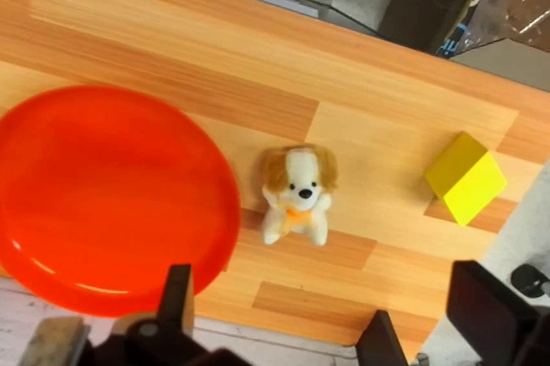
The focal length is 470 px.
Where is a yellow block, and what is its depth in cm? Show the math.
Location: (466, 178)
Edges: (441, 153), (489, 204)
Apparent size = √((489 − 441)² + (204 − 153)²) = 70 px
Real size ≈ 4.7 cm
Depth = focal length × real size ÷ apparent size = 470 × 4.7 ÷ 70 = 31.6 cm
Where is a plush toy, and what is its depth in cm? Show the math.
Location: (301, 198)
Edges: (295, 232), (297, 145)
Apparent size = √((297 − 295)² + (232 − 145)²) = 87 px
Real size ≈ 6.3 cm
Depth = focal length × real size ÷ apparent size = 470 × 6.3 ÷ 87 = 34.0 cm
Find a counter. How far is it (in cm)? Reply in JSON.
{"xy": [379, 149], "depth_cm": 32.8}
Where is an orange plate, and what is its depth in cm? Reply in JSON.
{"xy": [107, 195], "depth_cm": 33.9}
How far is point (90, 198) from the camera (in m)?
0.34
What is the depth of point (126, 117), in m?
0.31
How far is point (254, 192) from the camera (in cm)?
34.3
